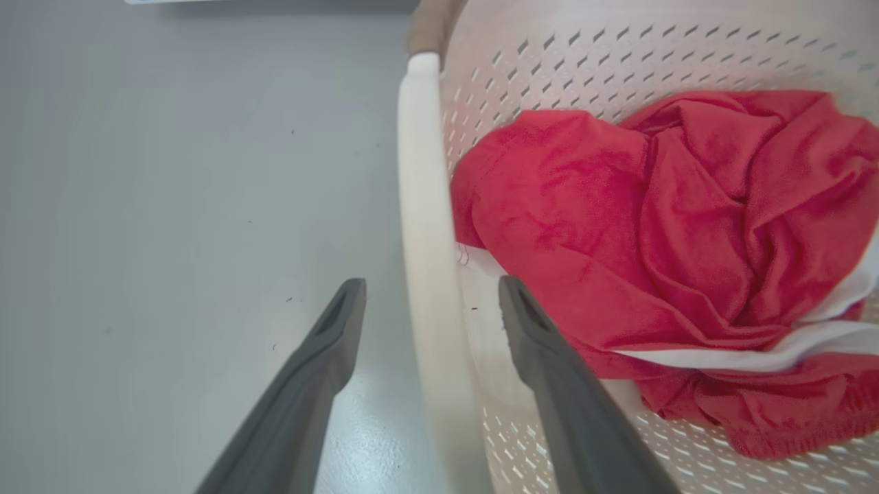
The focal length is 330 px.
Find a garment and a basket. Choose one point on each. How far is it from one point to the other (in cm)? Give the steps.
Garment: pixel (678, 224), depth ≈ 18.1 cm
Basket: pixel (599, 55), depth ≈ 16.6 cm
Difference in the image plane ≈ 9.9 cm
Depth difference = 18.1 - 16.6 = 1.5 cm
Straight-line distance = √(difference in the image plane² + depth difference²) = √(9.9² + 1.5²) = 10.0 cm
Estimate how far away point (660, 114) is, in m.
0.20
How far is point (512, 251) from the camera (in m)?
0.21
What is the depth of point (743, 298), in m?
0.17
